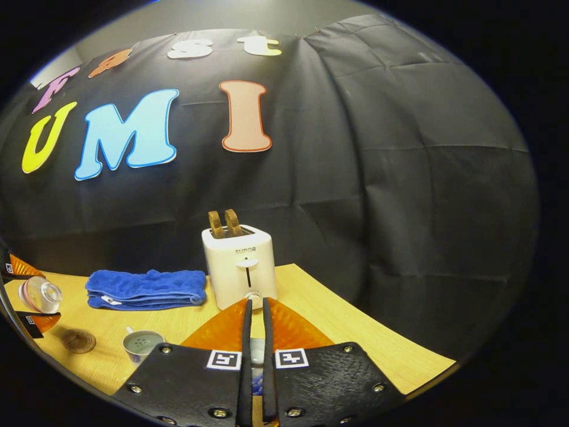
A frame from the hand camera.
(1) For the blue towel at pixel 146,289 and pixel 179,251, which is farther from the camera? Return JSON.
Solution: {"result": "pixel 179,251"}
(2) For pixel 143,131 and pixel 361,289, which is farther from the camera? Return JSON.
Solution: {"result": "pixel 361,289"}
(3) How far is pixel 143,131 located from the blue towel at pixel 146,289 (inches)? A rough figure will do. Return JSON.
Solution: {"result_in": 19}
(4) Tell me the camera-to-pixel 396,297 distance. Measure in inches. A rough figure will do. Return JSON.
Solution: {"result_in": 16}
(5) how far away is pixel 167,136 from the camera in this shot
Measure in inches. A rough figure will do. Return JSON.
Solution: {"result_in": 17}
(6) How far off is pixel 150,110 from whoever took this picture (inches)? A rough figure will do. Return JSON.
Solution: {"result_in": 15}
